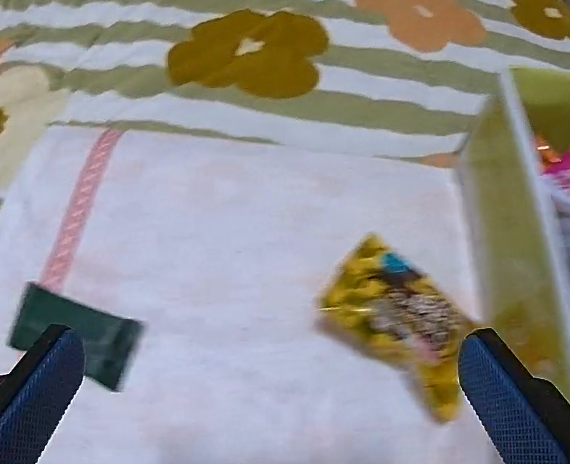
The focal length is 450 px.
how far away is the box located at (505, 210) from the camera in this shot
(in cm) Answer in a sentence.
In this image, the depth of the box located at (505, 210) is roughly 29.1 cm.
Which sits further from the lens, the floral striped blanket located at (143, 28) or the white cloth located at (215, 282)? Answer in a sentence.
Of the white cloth located at (215, 282) and the floral striped blanket located at (143, 28), the one with the larger depth is the floral striped blanket.
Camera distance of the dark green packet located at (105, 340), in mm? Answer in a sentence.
In camera coordinates, the dark green packet located at (105, 340) has a depth of 289 mm.
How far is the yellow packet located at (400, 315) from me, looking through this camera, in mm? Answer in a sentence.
In camera coordinates, the yellow packet located at (400, 315) has a depth of 286 mm.
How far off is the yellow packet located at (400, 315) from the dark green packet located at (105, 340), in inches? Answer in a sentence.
The yellow packet located at (400, 315) lies at a distance from the dark green packet located at (105, 340) of about 8.0 in.
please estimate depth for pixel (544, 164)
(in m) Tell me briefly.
In camera coordinates, pixel (544, 164) has a depth of 0.318 m.
